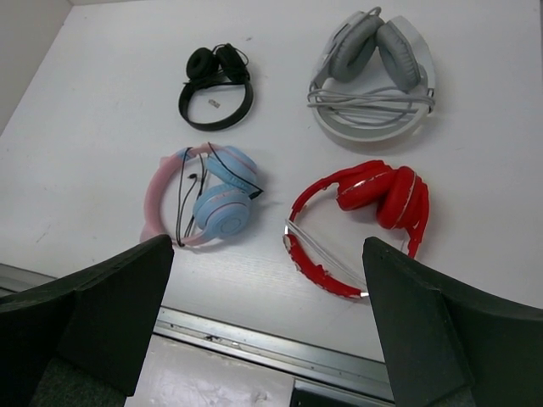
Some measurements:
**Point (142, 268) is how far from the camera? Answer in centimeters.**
11.8 cm

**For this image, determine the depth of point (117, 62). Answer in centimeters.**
77.4 cm

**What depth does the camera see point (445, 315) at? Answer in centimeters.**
7.6 cm

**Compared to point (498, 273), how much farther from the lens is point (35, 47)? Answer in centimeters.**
40.6 cm

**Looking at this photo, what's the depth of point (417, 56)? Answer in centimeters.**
48.7 cm

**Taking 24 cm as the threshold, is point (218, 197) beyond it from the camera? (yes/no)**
Yes

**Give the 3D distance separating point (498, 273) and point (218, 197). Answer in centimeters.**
39.0 cm

